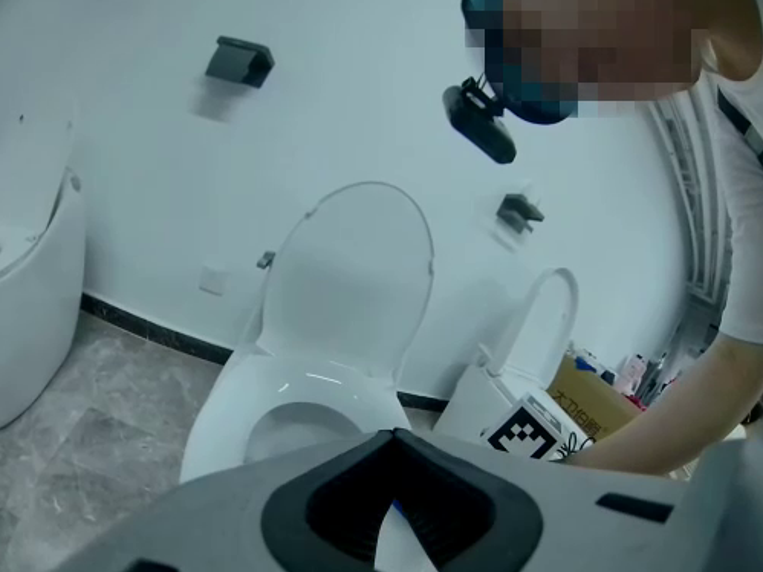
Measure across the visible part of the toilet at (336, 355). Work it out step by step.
True span ~ 34.5 cm
Endpoints: (255, 318), (396, 384)
Apparent span = sqrt((396 - 255)**2 + (384 - 318)**2) = 156 px
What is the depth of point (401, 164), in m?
0.684
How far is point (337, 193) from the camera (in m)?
0.436
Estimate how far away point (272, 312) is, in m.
0.454
